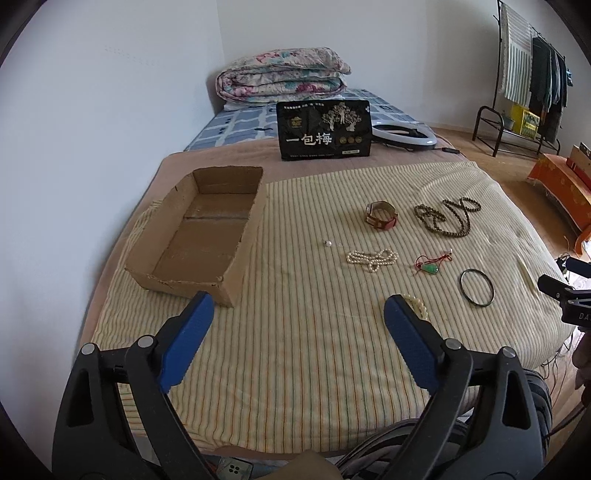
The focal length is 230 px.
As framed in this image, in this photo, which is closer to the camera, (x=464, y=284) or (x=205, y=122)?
(x=464, y=284)

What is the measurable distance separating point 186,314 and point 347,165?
1.680ft

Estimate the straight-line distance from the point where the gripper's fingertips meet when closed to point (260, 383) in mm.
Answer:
162

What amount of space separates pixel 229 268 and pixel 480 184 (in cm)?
60.7

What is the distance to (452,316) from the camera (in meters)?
0.240

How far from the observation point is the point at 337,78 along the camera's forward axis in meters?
1.049

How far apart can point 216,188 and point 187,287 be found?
0.265 metres

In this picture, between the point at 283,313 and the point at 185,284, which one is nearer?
the point at 185,284

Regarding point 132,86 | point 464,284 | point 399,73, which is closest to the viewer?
point 464,284

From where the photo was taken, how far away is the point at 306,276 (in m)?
0.312

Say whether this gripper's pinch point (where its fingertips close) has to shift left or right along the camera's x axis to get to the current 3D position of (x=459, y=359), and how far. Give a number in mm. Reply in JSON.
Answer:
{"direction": "right", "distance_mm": 57}

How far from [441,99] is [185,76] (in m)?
2.021

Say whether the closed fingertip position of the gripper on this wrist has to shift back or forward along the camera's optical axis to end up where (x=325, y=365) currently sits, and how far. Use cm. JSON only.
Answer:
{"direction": "forward", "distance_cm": 9.3}

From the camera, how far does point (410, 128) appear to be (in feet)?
2.266

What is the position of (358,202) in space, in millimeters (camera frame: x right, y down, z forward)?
(118, -58, 420)

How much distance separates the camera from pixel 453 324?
0.231 meters

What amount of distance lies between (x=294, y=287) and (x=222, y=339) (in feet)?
0.390

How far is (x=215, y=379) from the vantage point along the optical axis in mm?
214

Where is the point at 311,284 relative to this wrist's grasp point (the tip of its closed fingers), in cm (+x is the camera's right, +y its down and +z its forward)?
(2.2, 3.5, 17.3)

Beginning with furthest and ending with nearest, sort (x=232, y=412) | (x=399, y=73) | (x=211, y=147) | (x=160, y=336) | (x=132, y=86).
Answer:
1. (x=399, y=73)
2. (x=211, y=147)
3. (x=132, y=86)
4. (x=232, y=412)
5. (x=160, y=336)

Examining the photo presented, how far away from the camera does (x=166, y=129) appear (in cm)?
63.6

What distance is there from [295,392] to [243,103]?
129.7 centimetres

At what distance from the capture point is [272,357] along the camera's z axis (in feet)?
0.770

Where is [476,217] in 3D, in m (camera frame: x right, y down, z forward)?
(0.375, -0.033, 0.364)

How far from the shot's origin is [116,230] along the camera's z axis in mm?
412

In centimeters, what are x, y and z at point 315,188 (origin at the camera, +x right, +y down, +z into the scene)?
(4.0, -9.2, 45.9)
